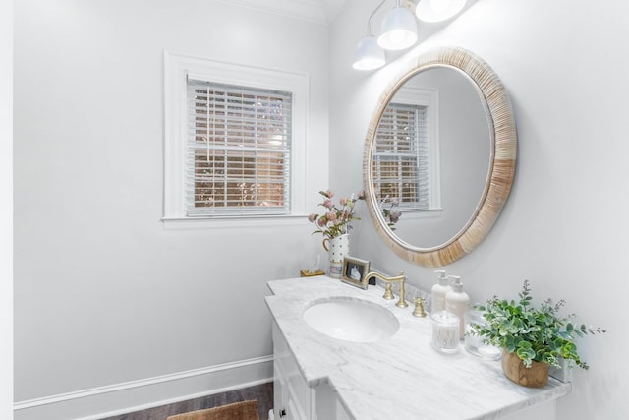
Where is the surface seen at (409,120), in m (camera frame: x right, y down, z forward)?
(0.44, -0.42, 1.38)

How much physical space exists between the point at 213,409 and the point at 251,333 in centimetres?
48

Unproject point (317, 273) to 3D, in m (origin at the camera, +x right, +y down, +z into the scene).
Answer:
(0.02, 0.43, 2.00)

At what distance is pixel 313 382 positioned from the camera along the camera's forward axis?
81 cm

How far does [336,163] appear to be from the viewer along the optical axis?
2.15 meters

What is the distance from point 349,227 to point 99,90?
1699 millimetres

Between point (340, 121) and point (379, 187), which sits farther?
point (340, 121)

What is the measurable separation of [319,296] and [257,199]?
3.15ft

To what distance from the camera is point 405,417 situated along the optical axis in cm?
66

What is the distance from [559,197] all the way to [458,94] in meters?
0.52

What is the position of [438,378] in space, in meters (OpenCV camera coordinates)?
(0.34, 0.46, 0.80)

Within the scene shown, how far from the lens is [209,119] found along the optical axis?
2.00 meters

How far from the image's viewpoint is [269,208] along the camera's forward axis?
7.15 feet

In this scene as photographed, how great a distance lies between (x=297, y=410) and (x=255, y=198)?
4.51ft

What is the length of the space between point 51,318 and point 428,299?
208 centimetres

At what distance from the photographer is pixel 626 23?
27.2 inches

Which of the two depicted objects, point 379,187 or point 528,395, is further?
point 379,187

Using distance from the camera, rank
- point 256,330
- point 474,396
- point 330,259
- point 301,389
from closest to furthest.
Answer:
point 474,396 → point 301,389 → point 330,259 → point 256,330

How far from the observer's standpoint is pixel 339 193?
2.10 m

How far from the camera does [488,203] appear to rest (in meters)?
1.00

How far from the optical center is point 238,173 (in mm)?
2086

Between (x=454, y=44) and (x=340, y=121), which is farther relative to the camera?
(x=340, y=121)

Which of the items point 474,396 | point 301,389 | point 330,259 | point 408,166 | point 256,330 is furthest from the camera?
point 256,330
